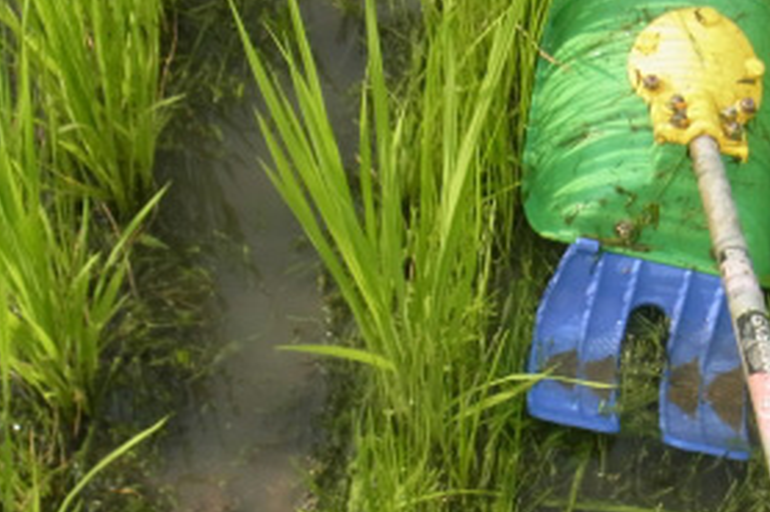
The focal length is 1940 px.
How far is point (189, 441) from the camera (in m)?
1.742
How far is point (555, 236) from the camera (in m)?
1.825
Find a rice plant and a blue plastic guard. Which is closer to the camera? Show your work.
Rice plant: pixel (6, 203), depth ~ 155.3 cm
Blue plastic guard: pixel (602, 336), depth ~ 178.0 cm
Compare the depths: 155.3 < 178.0
Closer to the camera: rice plant
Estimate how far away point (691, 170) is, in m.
1.820
